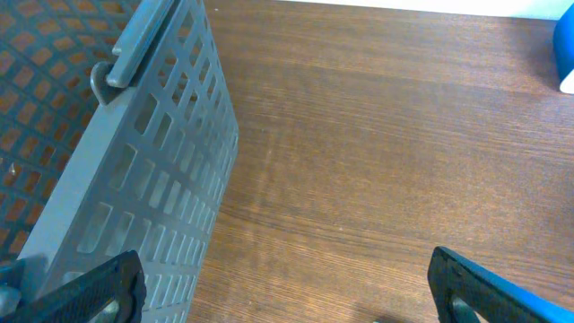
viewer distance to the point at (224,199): 410mm
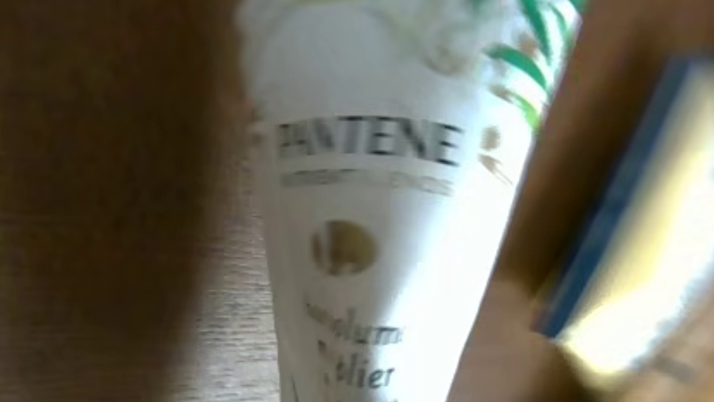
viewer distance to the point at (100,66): 131mm
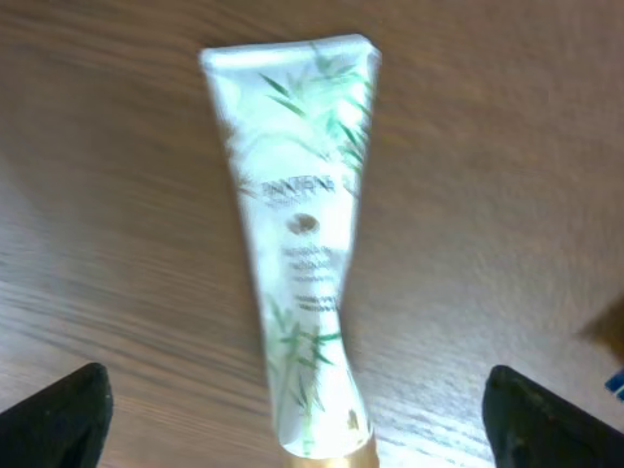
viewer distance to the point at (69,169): 219mm
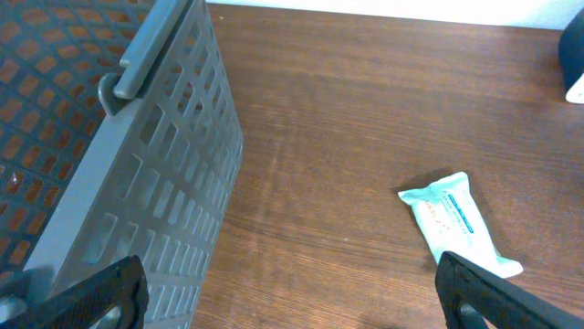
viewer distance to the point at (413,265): 353mm
